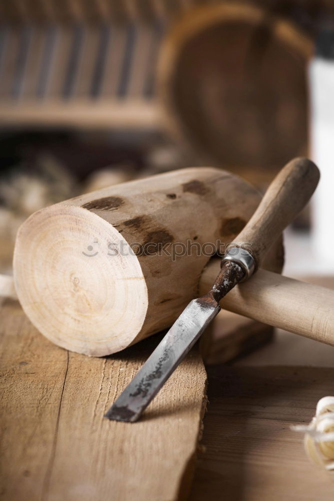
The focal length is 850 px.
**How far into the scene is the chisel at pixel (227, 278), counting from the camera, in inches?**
~22.5 in

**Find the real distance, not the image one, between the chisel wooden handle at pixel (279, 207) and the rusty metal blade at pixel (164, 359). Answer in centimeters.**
~15.2 cm

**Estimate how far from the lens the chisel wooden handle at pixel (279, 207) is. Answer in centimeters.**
~62.0 cm

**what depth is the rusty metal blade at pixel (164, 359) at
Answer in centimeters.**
~54.1 cm

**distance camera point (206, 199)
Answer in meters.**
~0.643 m

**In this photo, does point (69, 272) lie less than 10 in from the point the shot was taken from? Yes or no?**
no

